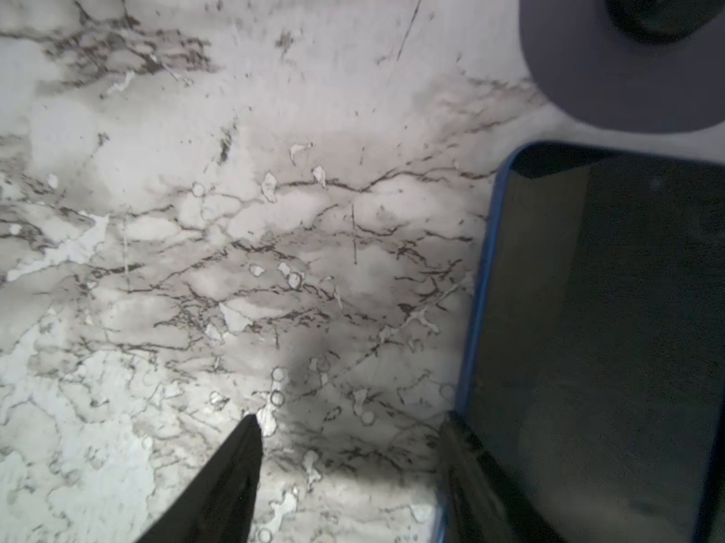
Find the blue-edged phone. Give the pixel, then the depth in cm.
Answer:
[606,338], 9.8 cm

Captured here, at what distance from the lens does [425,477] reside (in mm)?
108

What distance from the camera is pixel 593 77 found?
101mm

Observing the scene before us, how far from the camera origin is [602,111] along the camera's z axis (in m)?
0.102

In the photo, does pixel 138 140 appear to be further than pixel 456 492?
Yes

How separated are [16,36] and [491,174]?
0.612ft

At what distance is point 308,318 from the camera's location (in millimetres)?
108

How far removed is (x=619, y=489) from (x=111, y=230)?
0.190 metres

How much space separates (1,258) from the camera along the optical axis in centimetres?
11.1

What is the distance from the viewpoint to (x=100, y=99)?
0.353 feet

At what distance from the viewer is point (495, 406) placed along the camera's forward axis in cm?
10.2

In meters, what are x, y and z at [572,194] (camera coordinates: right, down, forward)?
(0.065, -0.023, 0.098)

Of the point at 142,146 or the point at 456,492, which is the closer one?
the point at 456,492

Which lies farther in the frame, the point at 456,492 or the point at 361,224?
the point at 361,224

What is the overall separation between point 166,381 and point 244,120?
0.095m

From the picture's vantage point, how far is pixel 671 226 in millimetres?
96

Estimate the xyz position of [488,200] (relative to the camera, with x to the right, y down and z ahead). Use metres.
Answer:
(0.042, -0.023, 0.105)

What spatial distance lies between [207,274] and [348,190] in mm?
59
